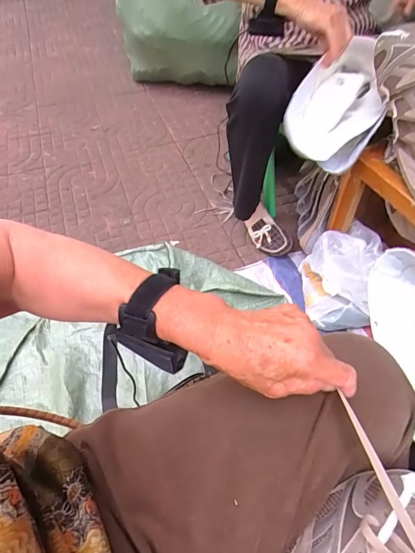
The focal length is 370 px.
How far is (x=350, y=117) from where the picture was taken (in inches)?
28.60

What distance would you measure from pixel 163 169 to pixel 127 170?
0.123 m

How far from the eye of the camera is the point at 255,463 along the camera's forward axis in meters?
0.329

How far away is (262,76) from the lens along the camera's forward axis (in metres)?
0.633

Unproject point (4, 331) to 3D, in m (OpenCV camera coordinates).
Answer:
(-0.474, 0.128, 0.856)

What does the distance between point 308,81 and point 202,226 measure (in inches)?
19.64

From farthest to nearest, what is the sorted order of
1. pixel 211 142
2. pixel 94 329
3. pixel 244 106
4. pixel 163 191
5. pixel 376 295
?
pixel 211 142 → pixel 163 191 → pixel 94 329 → pixel 244 106 → pixel 376 295

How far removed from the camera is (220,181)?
118.5 centimetres

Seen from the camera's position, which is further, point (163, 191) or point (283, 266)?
point (163, 191)

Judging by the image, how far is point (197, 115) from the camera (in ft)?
4.724

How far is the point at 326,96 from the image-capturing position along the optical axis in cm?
70.6

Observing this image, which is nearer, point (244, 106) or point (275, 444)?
point (275, 444)

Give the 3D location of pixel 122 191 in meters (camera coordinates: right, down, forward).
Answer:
(-0.277, -0.275, 1.190)

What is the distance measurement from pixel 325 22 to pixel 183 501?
2.380 ft

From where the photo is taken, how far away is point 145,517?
299 mm

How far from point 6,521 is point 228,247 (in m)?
0.880

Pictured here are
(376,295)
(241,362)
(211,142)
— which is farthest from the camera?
(211,142)

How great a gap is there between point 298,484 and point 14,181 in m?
1.280

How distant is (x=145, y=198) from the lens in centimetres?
116.8

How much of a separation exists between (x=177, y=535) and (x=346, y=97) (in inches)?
28.77

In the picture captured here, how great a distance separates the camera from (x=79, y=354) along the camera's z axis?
833 mm

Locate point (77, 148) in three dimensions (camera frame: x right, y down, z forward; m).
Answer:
(-0.472, -0.467, 1.333)
